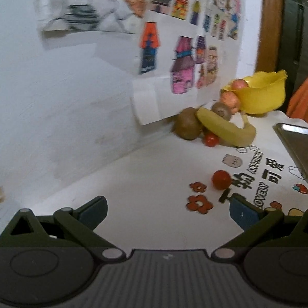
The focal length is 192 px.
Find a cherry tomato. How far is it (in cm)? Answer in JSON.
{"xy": [221, 179], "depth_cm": 23.3}
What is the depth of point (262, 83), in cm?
59.1
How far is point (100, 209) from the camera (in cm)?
12.0
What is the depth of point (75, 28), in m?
0.148
